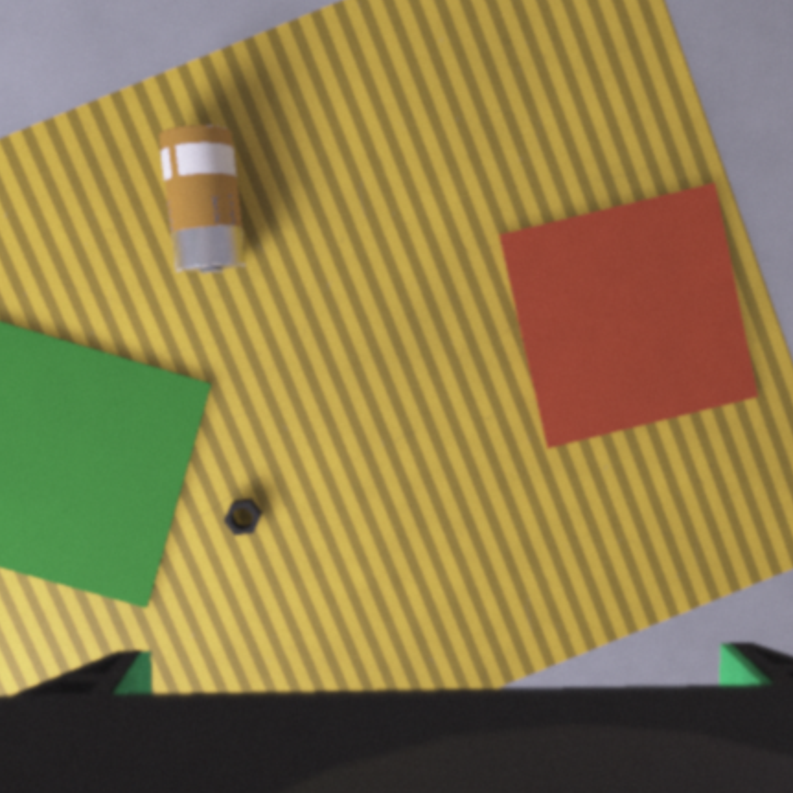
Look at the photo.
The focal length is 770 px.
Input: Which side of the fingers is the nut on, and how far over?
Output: left 2.6 in
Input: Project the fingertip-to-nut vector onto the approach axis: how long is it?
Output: approx. 7.4 in
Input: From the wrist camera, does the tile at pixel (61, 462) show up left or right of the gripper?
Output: left
